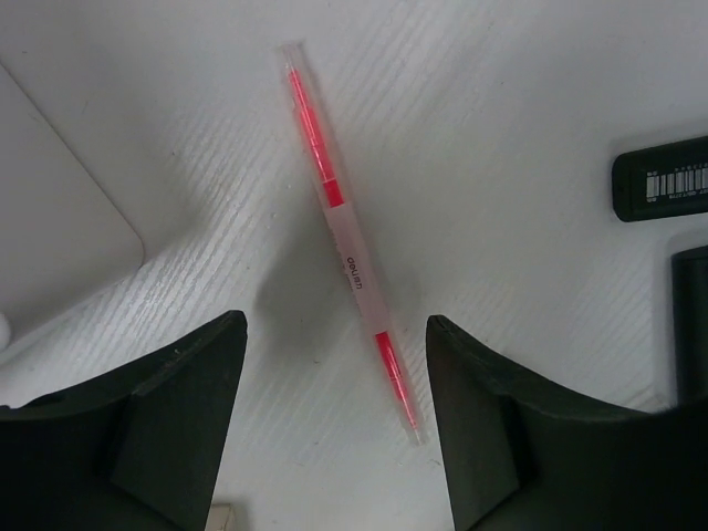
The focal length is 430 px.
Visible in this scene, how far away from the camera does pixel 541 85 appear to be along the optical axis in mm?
140

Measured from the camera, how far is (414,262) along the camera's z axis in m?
0.155

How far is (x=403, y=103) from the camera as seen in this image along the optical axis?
0.141 metres

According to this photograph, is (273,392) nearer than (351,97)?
No

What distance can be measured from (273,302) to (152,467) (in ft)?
0.270

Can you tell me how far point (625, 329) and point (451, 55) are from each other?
4.71 inches

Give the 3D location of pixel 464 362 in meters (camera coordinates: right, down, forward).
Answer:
(0.026, 0.021, 0.099)

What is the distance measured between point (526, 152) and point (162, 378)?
13.0 cm

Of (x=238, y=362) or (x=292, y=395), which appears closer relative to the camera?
(x=238, y=362)

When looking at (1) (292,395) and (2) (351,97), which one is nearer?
(2) (351,97)

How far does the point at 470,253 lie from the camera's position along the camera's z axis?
0.507 ft

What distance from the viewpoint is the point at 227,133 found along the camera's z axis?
142mm

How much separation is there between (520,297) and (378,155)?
7.3 cm

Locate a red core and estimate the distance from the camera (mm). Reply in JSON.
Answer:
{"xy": [352, 260], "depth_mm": 153}

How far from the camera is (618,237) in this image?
0.505 ft

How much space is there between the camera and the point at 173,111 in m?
0.140

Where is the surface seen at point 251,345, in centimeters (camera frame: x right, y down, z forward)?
(-3.7, 2.8, 16.3)

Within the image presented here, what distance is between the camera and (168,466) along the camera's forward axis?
0.290 feet
